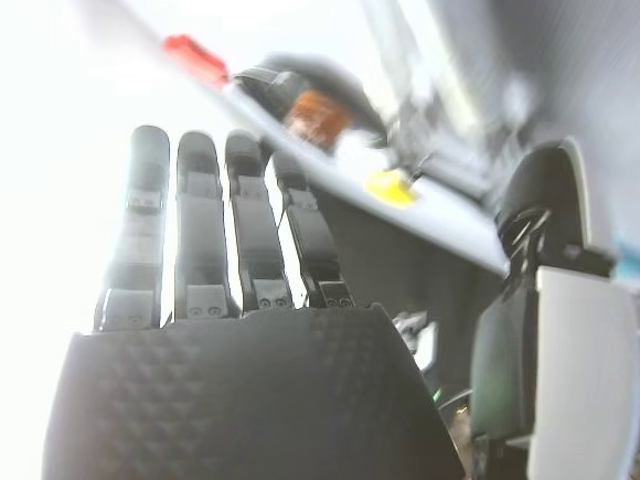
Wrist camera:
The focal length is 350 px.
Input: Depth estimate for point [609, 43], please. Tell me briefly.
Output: Relative to the camera, point [609, 43] sits at a depth of 11.6 cm.
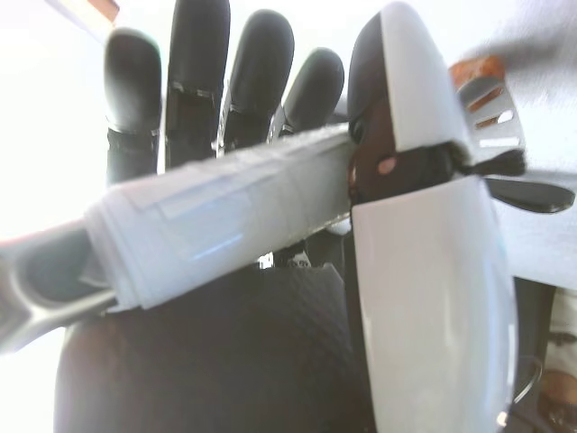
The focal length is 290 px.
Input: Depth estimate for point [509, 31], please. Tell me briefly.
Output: Relative to the camera, point [509, 31] sits at a depth of 13.1 cm.
